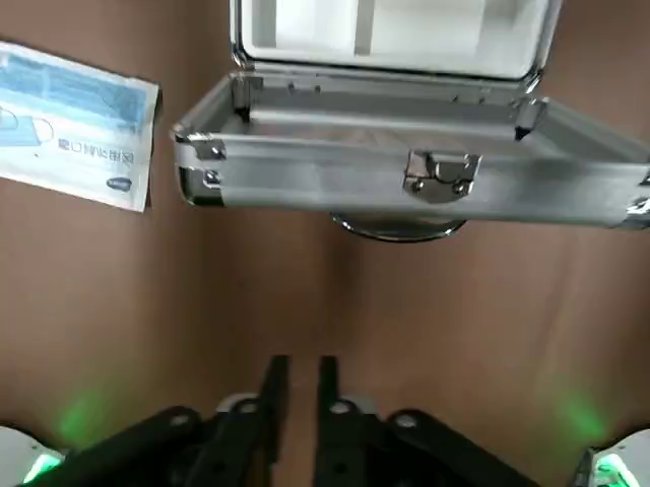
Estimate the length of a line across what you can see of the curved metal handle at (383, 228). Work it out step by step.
Real size ≈ 8.3 cm
Edge pixels: (341, 225), (454, 233)
Size in the image = √((454 - 341)² + (233 - 225)²) = 113 px
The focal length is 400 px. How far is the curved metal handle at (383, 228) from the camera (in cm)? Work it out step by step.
Distance from the camera = focal length × real size / size in the image = 400 × 8.3 / 113 = 29.4 cm
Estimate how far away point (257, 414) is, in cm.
10.9
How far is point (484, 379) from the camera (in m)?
0.588
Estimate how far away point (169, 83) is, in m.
0.413
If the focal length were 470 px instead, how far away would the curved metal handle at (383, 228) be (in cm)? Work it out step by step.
Distance from the camera = focal length × real size / size in the image = 470 × 8.3 / 113 = 34.5 cm
